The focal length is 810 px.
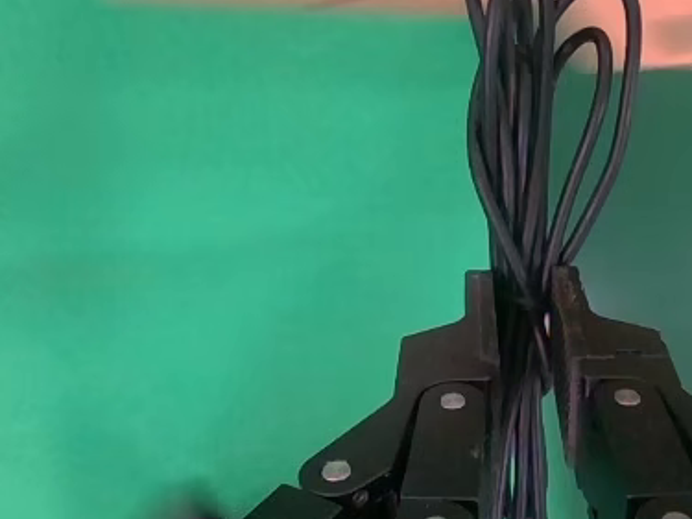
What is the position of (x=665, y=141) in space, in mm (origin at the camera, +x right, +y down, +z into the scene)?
(191, -71, 463)

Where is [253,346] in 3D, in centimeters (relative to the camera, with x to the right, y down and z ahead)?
(-3.8, 3.8, 35.7)

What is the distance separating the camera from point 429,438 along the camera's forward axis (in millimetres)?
103

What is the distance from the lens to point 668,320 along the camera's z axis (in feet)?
1.52

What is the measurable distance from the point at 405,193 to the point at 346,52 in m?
0.07

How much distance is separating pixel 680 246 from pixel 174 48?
12.10 inches

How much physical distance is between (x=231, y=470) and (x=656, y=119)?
0.31m

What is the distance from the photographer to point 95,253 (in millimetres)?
331

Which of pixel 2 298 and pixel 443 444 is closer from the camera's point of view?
pixel 443 444

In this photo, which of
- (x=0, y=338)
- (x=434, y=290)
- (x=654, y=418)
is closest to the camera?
(x=654, y=418)

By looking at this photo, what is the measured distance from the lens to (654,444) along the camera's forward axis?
96mm

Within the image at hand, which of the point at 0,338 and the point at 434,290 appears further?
the point at 434,290

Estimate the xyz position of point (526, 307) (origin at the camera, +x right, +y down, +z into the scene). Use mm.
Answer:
(34, 9, 147)

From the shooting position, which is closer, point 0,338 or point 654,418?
point 654,418

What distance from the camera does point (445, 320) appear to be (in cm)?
39.7

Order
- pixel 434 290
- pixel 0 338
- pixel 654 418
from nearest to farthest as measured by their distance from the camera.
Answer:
pixel 654 418, pixel 0 338, pixel 434 290

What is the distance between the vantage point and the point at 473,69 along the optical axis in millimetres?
405

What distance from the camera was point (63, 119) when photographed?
0.33m

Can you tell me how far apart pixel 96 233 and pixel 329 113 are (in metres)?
0.11

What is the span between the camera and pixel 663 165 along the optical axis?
461mm

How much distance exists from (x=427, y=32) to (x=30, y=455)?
0.831 feet

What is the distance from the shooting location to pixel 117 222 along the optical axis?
1.099 feet

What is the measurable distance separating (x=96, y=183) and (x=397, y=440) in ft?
0.83
